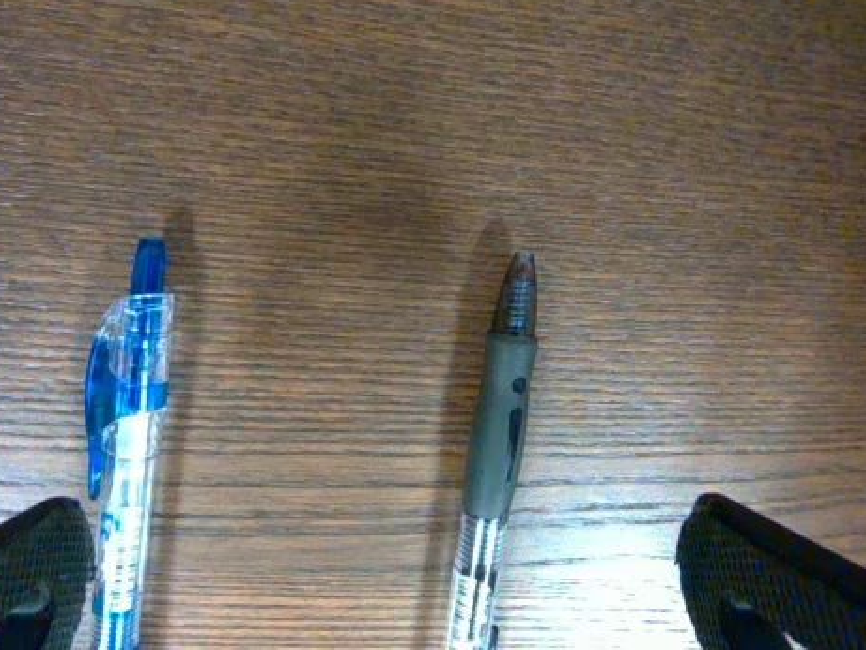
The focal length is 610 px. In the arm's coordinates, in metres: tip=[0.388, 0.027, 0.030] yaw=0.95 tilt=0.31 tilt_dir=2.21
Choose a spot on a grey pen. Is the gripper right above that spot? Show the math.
Grey pen: pixel (500, 414)
Where the gripper would land: (374, 437)
Gap right in the image ≈ 0.026 m
Gap up in the image ≈ 0.009 m
Image right, in the arm's axes = (cos(yaw), sin(yaw)) = (cos(0.95), sin(0.95)) = (0.582, 0.813)
Image up, in the arm's axes = (-sin(yaw), cos(yaw)) = (-0.813, 0.582)
Move = gap right * image right + gap up * image up = 0.026 * (0.582, 0.813) + 0.009 * (-0.813, 0.582) = (0.008, 0.026) m
New position = tip + move = (0.388, 0.027) + (0.008, 0.026) = (0.396, 0.053) m
Length of the move = sqrt(0.008^2 + 0.026^2) = 0.027 m
Lined up (within 0.02 m)? 0.027 >= 0.02, so no
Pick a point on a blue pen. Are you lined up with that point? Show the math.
Blue pen: pixel (128, 352)
Where the gripper would land: (374, 437)
Gap right in the image ≈ -0.048 m
Gap up in the image ≈ 0.022 m
Image right, in the arm's axes = (cos(yaw), sin(yaw)) = (cos(0.95), sin(0.95)) = (0.582, 0.813)
Image up, in the arm's axes = (-sin(yaw), cos(yaw)) = (-0.813, 0.582)
Move = gap right * image right + gap up * image up = -0.048 * (0.582, 0.813) + 0.022 * (-0.813, 0.582) = (-0.046, -0.026) m
New position = tip + move = (0.388, 0.027) + (-0.046, -0.026) = (0.342, 0.001) m
Length of the move = sqrt((-0.046)^2 + (-0.026)^2) = 0.053 m
Lined up (within 0.02 m)? 0.053 >= 0.02, so no
